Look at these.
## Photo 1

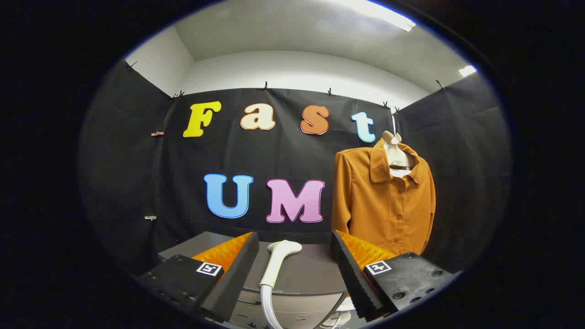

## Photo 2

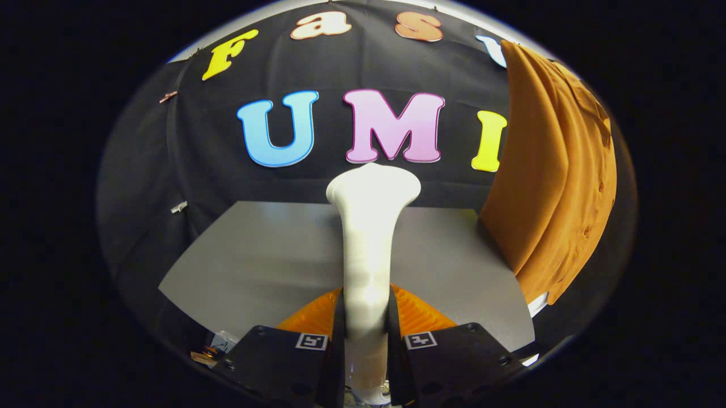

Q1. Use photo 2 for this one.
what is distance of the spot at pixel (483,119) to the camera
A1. 46.4 centimeters

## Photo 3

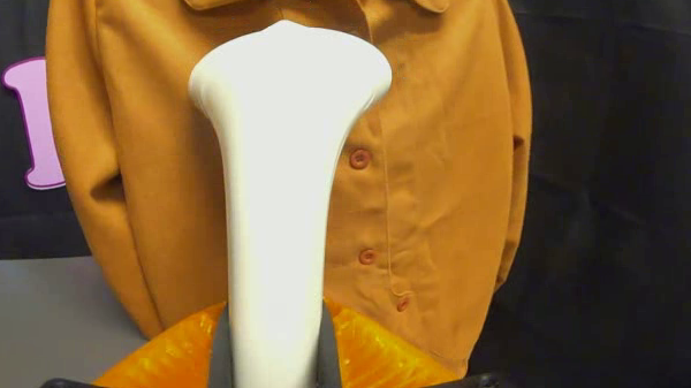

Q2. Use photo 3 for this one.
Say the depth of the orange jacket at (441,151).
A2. 32.1 centimeters

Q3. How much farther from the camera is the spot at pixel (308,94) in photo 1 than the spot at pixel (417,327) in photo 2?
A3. 97.1 centimeters

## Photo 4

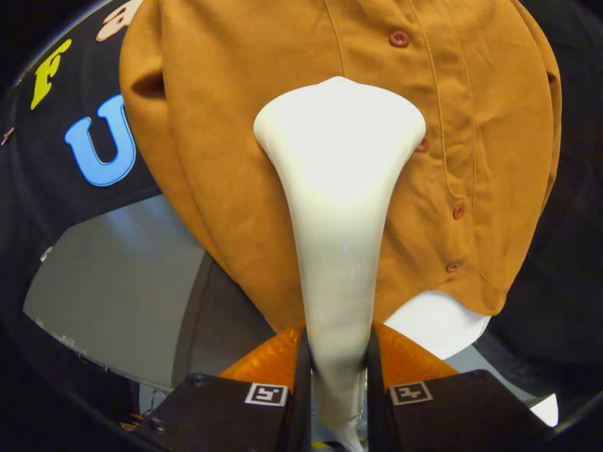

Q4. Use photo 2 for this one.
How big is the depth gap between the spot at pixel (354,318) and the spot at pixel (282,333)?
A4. 4.0 centimeters

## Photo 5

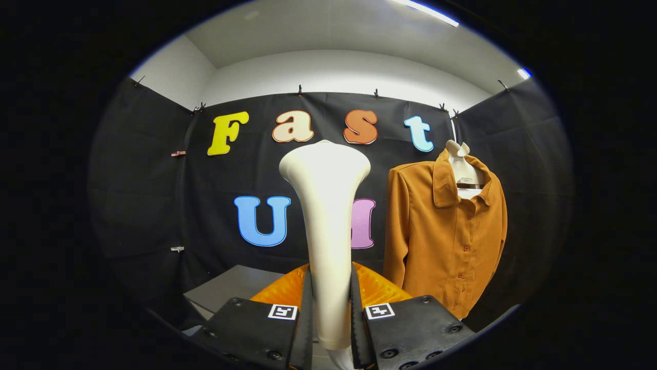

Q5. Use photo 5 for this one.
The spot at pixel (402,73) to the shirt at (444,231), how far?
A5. 152.9 centimeters

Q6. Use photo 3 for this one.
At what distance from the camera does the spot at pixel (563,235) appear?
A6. 72.4 centimeters

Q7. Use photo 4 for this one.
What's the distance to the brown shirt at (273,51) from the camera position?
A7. 12.8 centimeters

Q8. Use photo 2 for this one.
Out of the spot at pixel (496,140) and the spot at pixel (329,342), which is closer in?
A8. the spot at pixel (329,342)

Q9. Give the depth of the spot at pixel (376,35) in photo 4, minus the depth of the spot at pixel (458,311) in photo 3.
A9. -28.0 centimeters

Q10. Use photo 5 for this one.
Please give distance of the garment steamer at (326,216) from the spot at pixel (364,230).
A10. 85.0 centimeters

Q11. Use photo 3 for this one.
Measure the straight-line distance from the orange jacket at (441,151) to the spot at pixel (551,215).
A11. 57.6 centimeters

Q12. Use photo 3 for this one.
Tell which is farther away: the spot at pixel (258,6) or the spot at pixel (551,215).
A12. the spot at pixel (551,215)

